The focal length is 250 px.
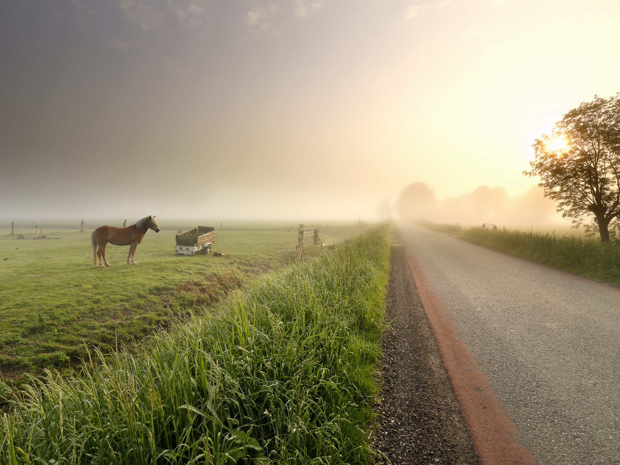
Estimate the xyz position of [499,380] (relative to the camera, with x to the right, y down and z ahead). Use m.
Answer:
(2.77, 2.19, 3.83)

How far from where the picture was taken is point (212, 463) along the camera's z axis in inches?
74.1

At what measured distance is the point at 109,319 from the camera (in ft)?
24.3

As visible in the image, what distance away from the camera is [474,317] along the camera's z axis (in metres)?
6.07

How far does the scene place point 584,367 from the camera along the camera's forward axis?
4138 mm

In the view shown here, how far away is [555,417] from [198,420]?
4.08m

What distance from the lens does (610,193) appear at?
13.9 meters

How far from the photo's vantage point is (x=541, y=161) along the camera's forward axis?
15.8 m

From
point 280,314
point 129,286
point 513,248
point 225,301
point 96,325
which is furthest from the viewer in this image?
point 513,248

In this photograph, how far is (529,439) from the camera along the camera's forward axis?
2842 mm

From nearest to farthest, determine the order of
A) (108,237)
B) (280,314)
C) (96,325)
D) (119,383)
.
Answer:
(119,383) → (280,314) → (96,325) → (108,237)

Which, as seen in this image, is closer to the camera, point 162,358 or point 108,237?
point 162,358

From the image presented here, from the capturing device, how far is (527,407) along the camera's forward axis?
3.29 metres

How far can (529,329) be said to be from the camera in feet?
17.8

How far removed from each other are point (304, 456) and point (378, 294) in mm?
4829

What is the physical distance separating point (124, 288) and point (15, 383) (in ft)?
15.4

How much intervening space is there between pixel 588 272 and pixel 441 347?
953 cm

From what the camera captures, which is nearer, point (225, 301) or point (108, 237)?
point (225, 301)

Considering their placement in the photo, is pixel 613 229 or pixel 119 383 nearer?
pixel 119 383

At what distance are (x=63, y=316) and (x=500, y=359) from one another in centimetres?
1081

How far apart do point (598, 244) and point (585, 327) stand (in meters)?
9.71

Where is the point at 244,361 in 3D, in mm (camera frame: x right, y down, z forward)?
(-839, 1625, 3054)

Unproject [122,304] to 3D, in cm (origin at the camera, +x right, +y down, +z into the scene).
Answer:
(-663, 253, 831)
